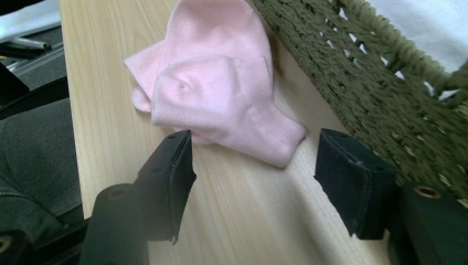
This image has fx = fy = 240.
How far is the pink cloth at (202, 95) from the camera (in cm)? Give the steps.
Real size ~ 8.6 cm
Endpoints: (152, 116), (271, 67)
Apparent size = sqrt((271 - 152)**2 + (116 - 67)**2) = 129 px
Distance = focal length * real size / apparent size = 240 * 8.6 / 129 = 16.0 cm
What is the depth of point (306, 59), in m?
0.166
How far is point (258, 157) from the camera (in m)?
0.152
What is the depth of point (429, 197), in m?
0.064
